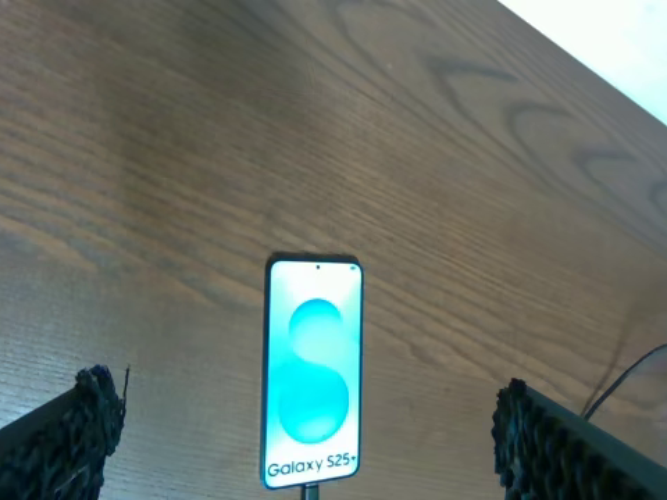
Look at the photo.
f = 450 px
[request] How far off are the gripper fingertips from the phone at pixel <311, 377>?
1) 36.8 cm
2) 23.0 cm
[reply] 2)
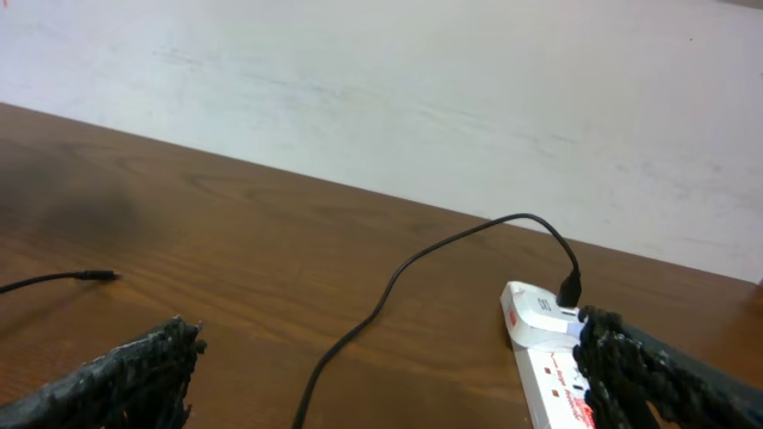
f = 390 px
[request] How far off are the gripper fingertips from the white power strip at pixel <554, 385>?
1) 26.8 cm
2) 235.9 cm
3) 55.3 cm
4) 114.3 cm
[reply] 1)
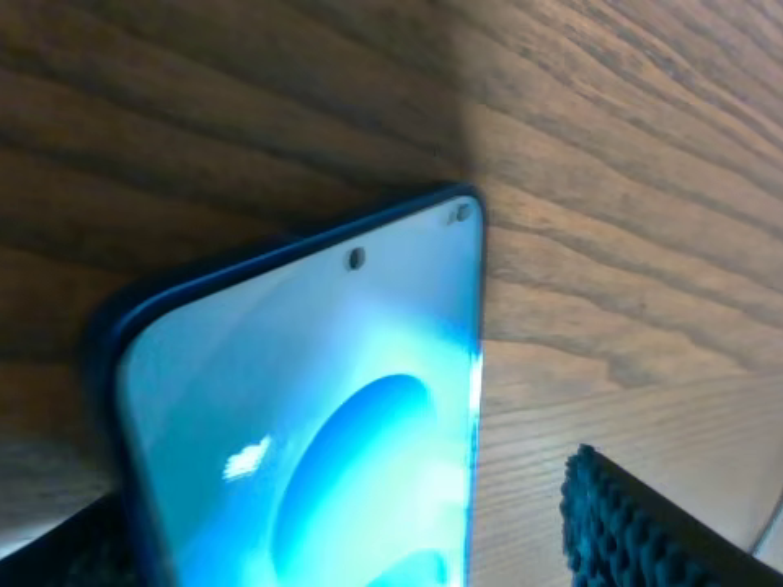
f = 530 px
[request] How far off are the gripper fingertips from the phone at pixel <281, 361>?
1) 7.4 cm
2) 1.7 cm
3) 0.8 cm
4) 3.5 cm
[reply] 4)
